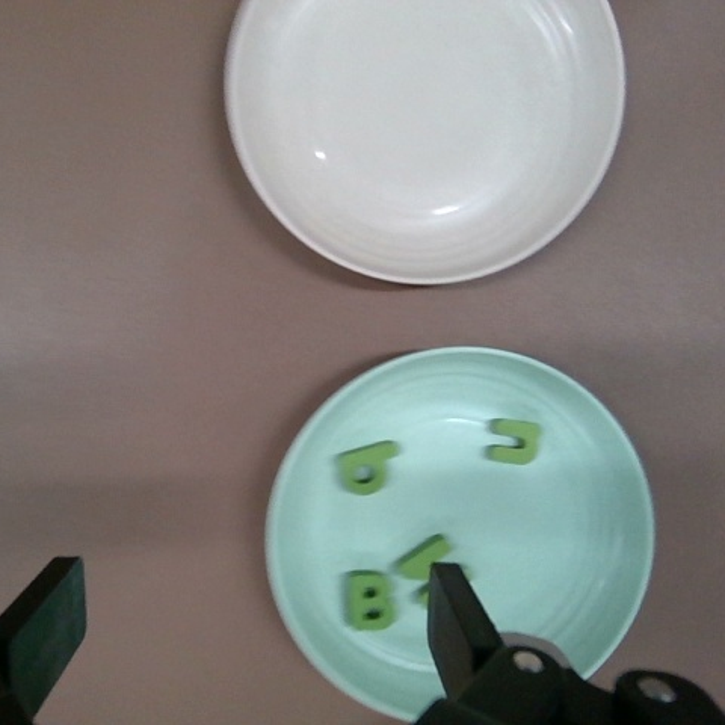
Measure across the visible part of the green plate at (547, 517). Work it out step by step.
True size ≈ 19.7 cm
Edge pixels: (269, 571), (646, 479)
Size in the image = sqrt((646 - 269)^2 + (571 - 479)^2) = 388 px
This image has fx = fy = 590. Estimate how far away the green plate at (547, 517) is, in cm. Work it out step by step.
Distance from the camera = focal length * true size / size in the image = 590 * 19.7 / 388 = 30.0 cm
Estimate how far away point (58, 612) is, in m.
0.133
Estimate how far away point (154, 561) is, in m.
0.322
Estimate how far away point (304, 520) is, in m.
0.311
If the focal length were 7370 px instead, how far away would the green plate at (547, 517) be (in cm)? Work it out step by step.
Distance from the camera = focal length * true size / size in the image = 7370 * 19.7 / 388 = 374.2 cm
